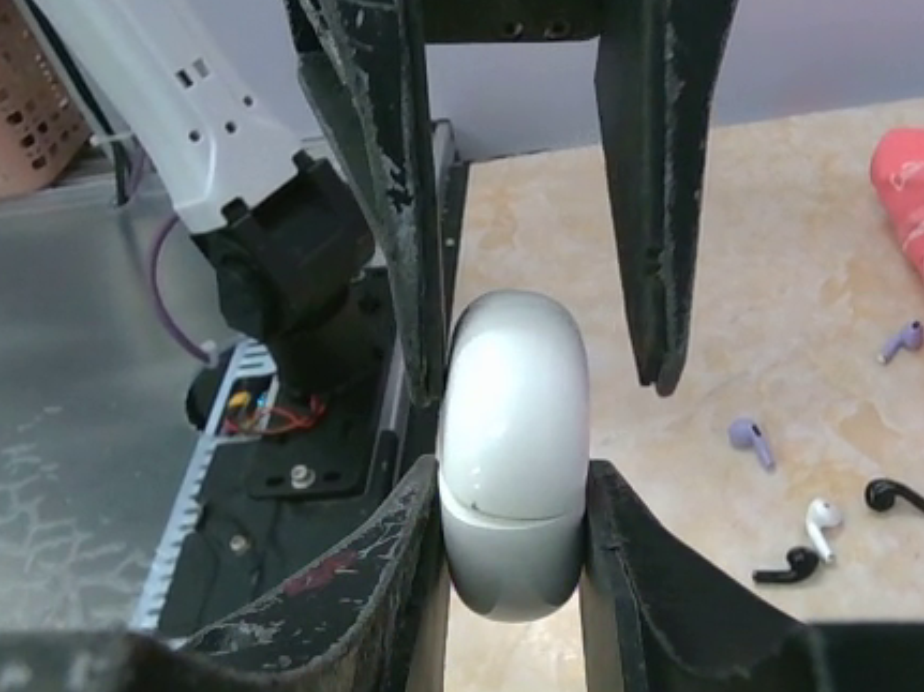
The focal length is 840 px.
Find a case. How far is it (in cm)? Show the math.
Position in the image: (513, 453)
Endpoints: (512, 290), (512, 622)
Span in the image = 622 - 290 = 332 px
Physical span ~ 4.8 cm
Depth = focal length * physical span / span in the image = 840 * 4.8 / 332 = 12.1 cm
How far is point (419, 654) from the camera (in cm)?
9.4
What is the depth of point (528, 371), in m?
0.117
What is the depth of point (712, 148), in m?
0.665
